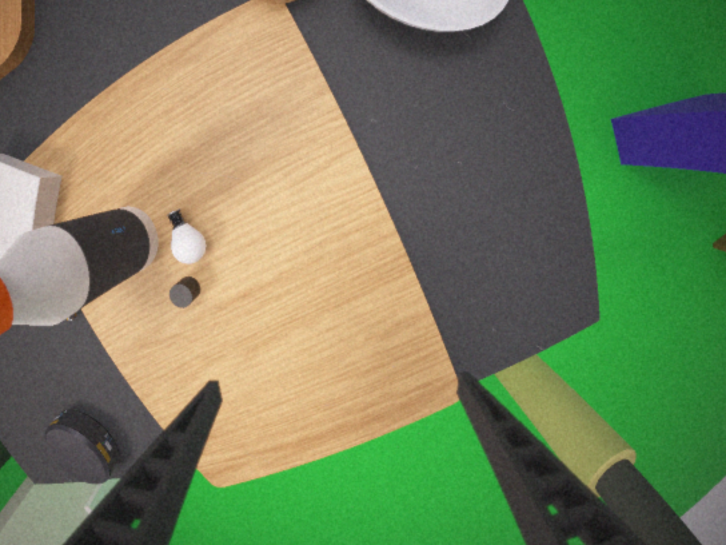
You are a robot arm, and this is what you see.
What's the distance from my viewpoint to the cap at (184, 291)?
24.0 centimeters.
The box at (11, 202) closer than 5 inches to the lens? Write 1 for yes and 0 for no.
0
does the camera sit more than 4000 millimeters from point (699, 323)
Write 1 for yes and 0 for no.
0
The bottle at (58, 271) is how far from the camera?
13.3 centimeters.
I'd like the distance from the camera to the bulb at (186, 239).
22.7 centimeters.
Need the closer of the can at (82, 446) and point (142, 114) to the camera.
Point (142, 114).
